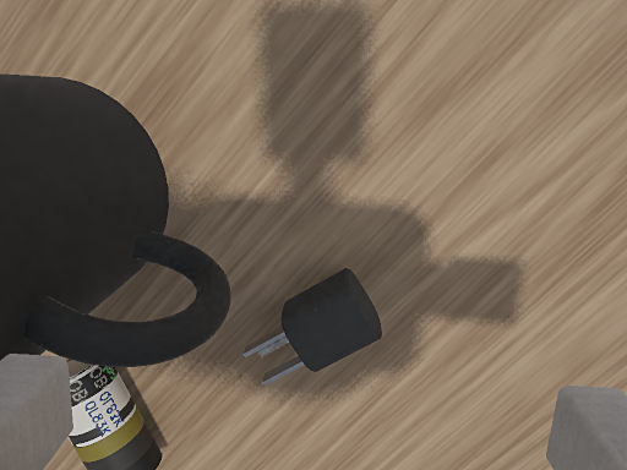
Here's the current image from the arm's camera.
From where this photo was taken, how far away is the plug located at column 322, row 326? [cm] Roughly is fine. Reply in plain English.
The camera is 18 centimeters from the plug located at column 322, row 326.
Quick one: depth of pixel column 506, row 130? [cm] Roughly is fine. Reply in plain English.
Estimated at 18 centimeters.
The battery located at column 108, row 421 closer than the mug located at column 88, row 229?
No
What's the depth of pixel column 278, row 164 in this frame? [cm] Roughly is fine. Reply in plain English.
Its depth is about 19 centimeters.
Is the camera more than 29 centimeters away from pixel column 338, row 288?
No
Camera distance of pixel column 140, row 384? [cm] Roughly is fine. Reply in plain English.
It's 22 centimeters away.
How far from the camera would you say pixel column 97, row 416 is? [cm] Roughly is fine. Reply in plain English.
Roughly 19 centimeters.
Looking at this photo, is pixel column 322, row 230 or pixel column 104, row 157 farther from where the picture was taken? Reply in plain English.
Pixel column 322, row 230 is more distant.
